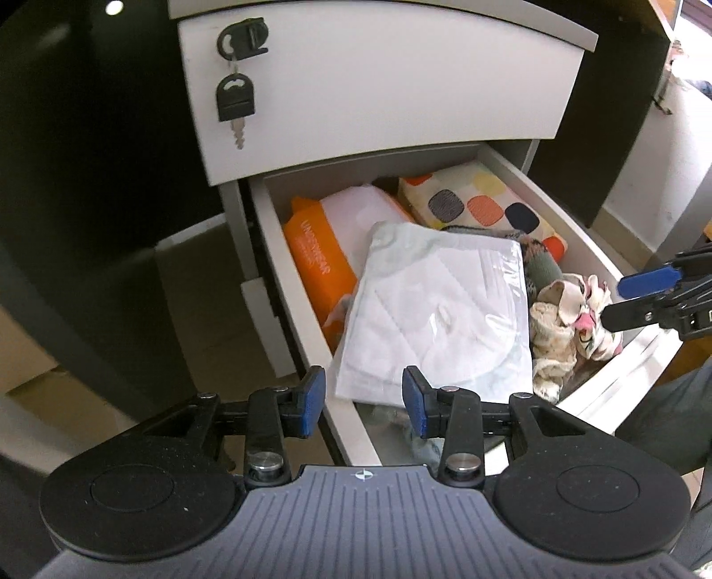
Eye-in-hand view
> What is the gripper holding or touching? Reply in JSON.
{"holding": null, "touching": null}
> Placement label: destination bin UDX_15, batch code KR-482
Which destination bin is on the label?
Bin UDX_15
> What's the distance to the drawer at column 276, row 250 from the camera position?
27.3 centimetres
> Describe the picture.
A black gripper with blue fingertips faces an open white drawer holding packets and fabric items, below a closed drawer with keys in its lock, while another gripper reaches in from the right.
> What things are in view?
An open drawer with a clear-wrapped white item, an orange and white packet, a dotted pouch and bunched fabric items, plus a closed drawer with keys and black grippers with blue tips.
